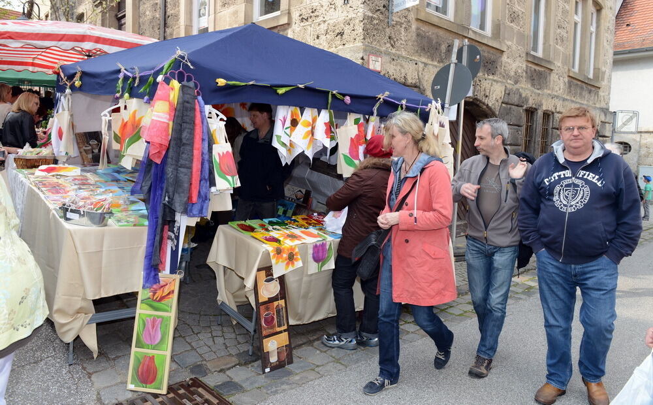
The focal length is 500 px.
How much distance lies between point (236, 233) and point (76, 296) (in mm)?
1217

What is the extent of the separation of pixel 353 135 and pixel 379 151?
65 centimetres

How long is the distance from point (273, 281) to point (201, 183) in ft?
3.00

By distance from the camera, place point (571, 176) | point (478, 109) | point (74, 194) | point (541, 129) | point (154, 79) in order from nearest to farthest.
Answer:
point (571, 176)
point (154, 79)
point (74, 194)
point (478, 109)
point (541, 129)

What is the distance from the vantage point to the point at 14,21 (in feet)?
23.1

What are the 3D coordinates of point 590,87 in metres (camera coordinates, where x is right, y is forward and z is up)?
(6.93, 13.02, 3.01)

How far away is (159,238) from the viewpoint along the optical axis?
10.7 ft

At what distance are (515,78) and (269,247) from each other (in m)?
7.86

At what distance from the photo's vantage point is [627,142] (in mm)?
20094

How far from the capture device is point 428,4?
7.81 m

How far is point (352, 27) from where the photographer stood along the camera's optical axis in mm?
6480

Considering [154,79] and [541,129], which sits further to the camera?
[541,129]

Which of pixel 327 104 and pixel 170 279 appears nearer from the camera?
pixel 170 279

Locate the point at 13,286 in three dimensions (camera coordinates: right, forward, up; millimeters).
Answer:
(-1236, 1958, -331)

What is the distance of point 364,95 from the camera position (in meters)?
4.34

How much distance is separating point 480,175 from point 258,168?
2.37 metres

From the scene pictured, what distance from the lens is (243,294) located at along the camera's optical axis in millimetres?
4359

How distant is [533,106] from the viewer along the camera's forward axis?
414 inches

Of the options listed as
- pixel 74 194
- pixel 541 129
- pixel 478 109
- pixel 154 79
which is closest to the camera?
pixel 154 79

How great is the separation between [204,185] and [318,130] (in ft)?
4.11

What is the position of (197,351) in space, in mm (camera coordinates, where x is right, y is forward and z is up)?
(-986, 3791, -1140)

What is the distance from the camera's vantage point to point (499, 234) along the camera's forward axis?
3367 millimetres

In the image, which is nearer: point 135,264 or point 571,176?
point 571,176
